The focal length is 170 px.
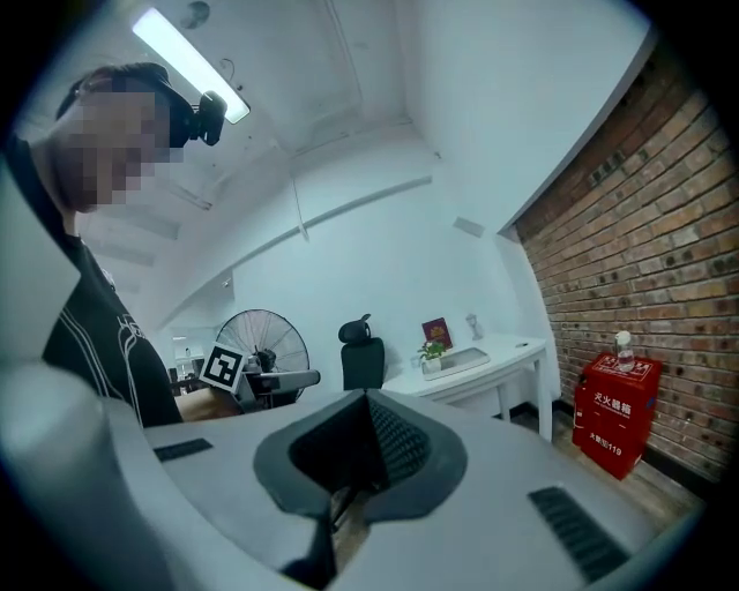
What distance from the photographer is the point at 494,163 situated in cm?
72.2

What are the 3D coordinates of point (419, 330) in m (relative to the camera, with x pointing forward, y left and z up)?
(1.205, -0.349, -0.233)

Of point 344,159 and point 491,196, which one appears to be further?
point 344,159

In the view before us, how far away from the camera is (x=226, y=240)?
64.42 inches

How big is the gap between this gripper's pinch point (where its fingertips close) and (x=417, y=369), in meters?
0.907

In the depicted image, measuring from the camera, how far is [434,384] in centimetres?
63.3

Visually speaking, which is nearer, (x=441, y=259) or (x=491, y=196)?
(x=491, y=196)

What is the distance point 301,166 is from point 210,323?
2262 mm

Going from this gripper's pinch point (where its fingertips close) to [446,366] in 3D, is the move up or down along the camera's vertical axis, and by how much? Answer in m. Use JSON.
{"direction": "down", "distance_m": 0.259}

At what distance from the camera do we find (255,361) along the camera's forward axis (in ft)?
0.890

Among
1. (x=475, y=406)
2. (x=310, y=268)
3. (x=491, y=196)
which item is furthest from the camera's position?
(x=310, y=268)

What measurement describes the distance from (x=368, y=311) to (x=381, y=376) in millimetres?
541

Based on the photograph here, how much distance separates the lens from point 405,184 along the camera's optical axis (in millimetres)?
1310

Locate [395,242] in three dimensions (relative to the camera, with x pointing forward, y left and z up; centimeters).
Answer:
(131.0, -19.3, 42.8)

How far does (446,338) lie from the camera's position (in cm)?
111.2

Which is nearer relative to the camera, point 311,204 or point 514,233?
point 514,233

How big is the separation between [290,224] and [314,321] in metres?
0.925

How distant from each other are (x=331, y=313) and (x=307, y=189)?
121.8 cm

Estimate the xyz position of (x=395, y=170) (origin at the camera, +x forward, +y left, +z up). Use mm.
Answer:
(1331, -219, 1129)

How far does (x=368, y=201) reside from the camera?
1.396 meters

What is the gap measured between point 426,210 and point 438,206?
109 millimetres

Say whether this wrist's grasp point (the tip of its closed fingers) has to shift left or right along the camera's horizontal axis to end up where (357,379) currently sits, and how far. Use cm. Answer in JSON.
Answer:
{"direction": "left", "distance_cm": 7.4}

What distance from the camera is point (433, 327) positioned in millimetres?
1138

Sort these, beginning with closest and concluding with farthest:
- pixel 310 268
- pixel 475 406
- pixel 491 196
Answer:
pixel 491 196, pixel 475 406, pixel 310 268

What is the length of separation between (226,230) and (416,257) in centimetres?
215.5

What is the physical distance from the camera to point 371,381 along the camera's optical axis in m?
0.903

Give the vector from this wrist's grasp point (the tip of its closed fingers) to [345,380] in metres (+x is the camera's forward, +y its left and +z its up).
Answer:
(1.021, 0.163, -0.513)
